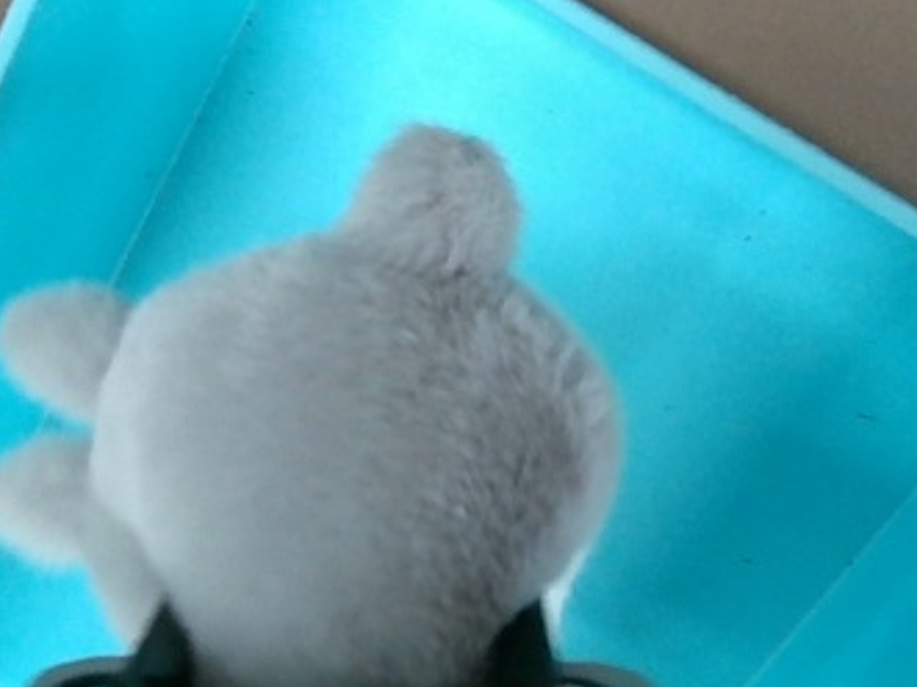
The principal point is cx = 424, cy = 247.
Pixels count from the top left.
**Question:** Identify the plush toy and give its position relative to the camera as x, y, z in metres, using the axes x right, y forward, z up.
**Answer:** (-0.009, 0.132, -0.025)

